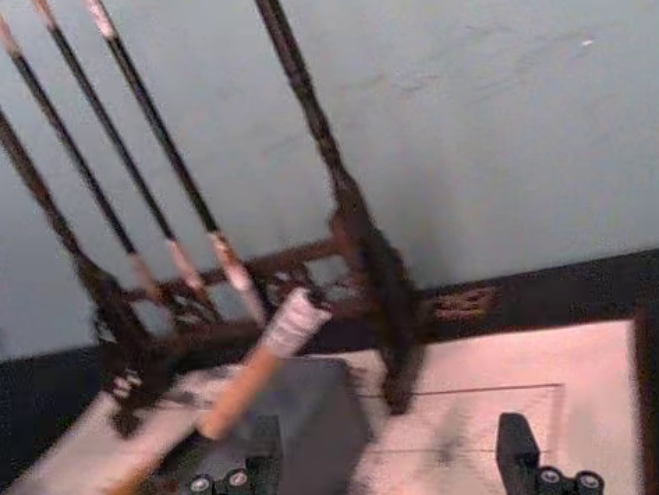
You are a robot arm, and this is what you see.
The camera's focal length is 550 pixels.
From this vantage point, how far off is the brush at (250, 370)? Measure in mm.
It's about 244 mm away.

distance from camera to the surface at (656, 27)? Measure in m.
Estimated at 0.323 m.

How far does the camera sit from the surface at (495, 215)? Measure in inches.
16.8 in, roughly.

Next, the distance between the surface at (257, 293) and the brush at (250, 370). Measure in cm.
I'd say 15.6 cm.

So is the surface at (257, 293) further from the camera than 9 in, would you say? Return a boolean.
True

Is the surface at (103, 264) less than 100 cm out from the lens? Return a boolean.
True

